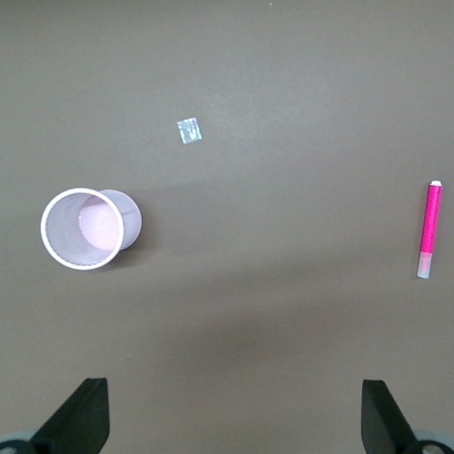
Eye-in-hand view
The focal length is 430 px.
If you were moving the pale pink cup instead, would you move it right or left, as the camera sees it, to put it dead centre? right
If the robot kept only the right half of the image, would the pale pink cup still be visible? no
